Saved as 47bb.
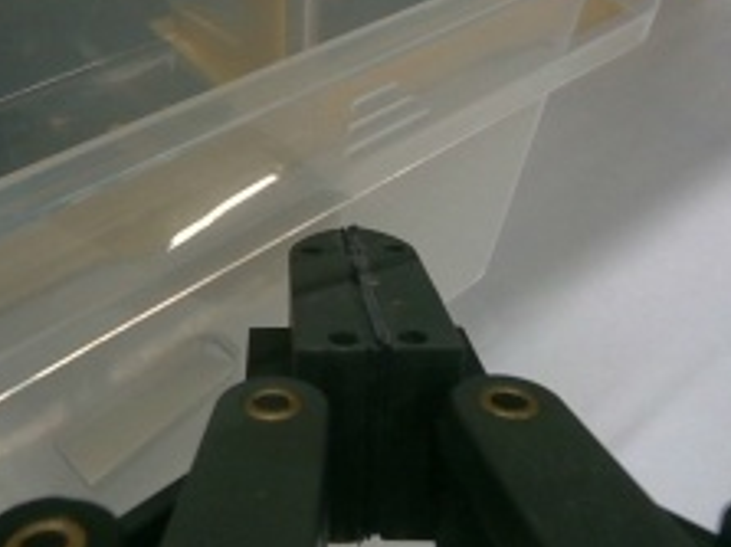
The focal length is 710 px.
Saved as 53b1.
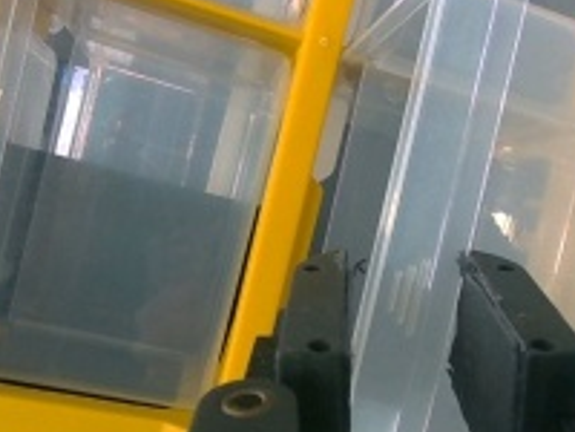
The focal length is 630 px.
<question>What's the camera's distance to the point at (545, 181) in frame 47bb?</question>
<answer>23.2 centimeters</answer>
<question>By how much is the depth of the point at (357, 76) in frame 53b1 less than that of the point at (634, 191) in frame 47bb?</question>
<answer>4.1 centimeters</answer>
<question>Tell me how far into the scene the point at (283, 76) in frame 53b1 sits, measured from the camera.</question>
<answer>19.5 centimeters</answer>
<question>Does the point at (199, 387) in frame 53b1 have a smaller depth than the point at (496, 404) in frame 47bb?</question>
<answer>no</answer>
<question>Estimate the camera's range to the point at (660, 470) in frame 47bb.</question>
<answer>16.9 centimeters</answer>
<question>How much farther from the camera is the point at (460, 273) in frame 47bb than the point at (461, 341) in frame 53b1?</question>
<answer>9.9 centimeters</answer>
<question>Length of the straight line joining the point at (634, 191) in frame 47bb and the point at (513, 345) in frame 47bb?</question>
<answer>7.9 centimeters</answer>
